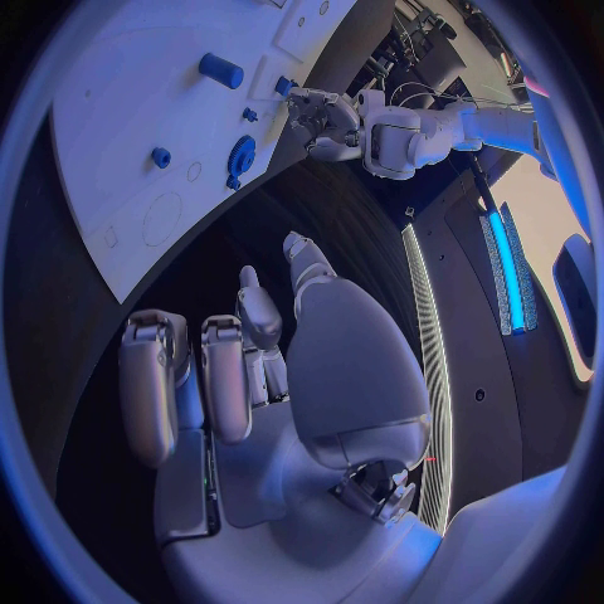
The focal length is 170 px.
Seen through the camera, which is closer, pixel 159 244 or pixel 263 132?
pixel 159 244

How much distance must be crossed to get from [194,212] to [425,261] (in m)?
2.851

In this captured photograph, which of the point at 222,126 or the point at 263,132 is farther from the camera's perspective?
the point at 263,132

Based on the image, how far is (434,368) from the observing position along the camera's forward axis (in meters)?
1.254

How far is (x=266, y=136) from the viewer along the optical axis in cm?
26.0

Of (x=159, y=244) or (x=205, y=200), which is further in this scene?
(x=205, y=200)

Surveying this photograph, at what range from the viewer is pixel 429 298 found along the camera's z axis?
1798mm

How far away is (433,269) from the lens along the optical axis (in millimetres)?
1917

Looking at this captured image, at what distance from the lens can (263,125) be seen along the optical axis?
22.8 cm

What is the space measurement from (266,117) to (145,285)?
0.949 feet

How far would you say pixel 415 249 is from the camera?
236.3cm

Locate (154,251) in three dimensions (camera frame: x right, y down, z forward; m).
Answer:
(-0.195, -0.055, 0.177)

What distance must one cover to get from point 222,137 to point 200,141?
3.9cm

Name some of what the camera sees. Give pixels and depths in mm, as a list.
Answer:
- gear (240, 156): 222 mm

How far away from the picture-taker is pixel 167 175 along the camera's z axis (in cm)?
13.1

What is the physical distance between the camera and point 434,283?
5.993 feet

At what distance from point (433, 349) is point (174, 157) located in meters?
2.047

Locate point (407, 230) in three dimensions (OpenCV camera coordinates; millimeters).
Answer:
(2091, -1085, 2722)
